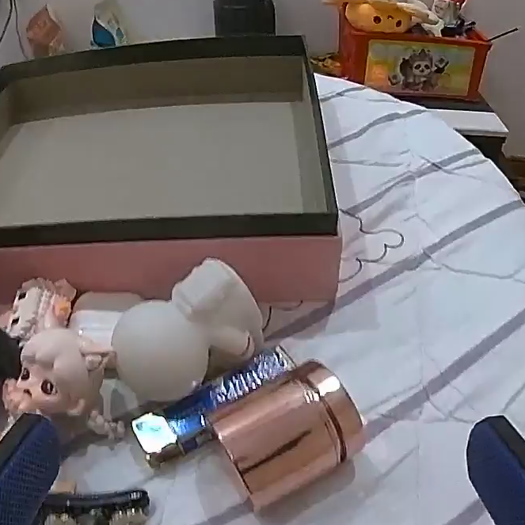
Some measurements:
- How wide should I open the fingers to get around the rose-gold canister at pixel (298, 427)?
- 5.2 cm
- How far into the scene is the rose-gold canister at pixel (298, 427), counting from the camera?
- 17.7 cm
